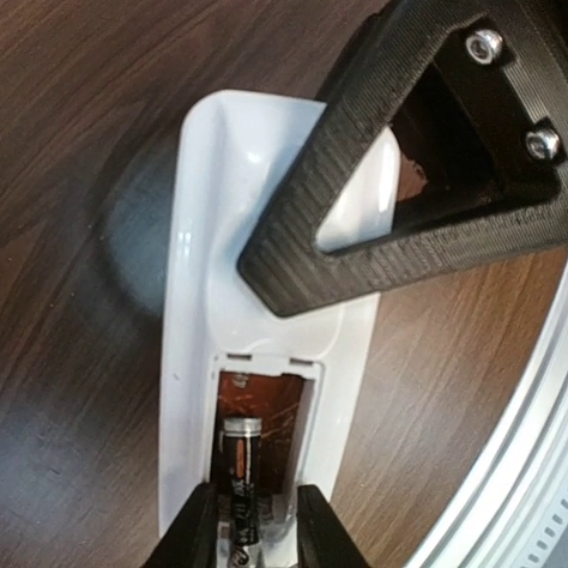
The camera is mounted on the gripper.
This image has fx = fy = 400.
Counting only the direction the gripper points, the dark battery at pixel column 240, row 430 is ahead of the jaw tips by 0.006 m.
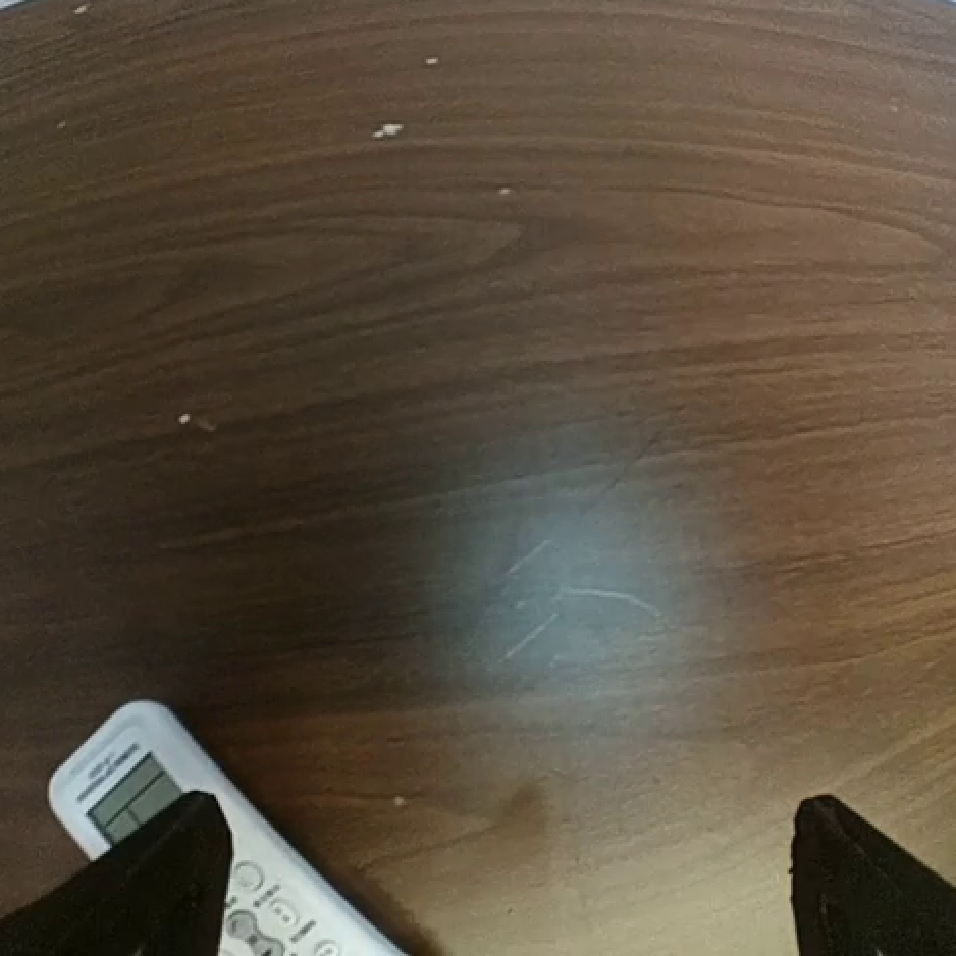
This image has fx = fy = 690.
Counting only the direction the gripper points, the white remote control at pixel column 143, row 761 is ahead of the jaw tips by 0.053 m.
